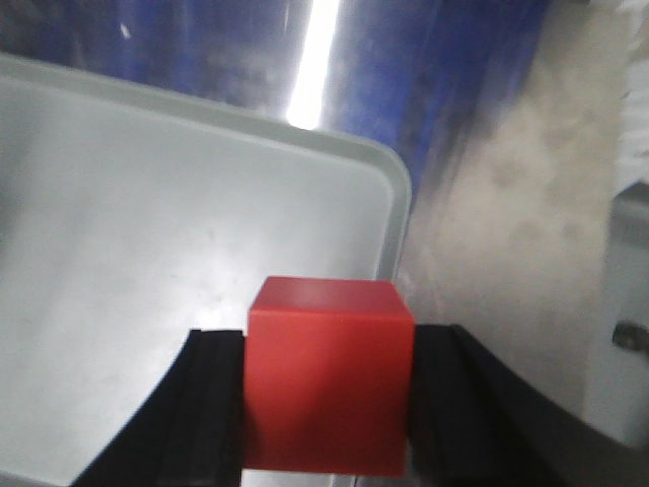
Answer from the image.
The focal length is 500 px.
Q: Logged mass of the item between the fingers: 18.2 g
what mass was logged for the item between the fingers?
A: 18.2 g
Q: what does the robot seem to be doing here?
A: gripping a block, maybe picking or placing it
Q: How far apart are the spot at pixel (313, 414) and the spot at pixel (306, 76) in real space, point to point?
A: 0.283m
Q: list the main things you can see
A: red block, black gripper fingers, grey tray
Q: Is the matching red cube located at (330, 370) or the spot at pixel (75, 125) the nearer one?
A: the matching red cube located at (330, 370)
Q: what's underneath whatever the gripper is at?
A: a pale grey tray with a raised rim
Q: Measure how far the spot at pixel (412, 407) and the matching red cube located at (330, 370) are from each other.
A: 0.018m
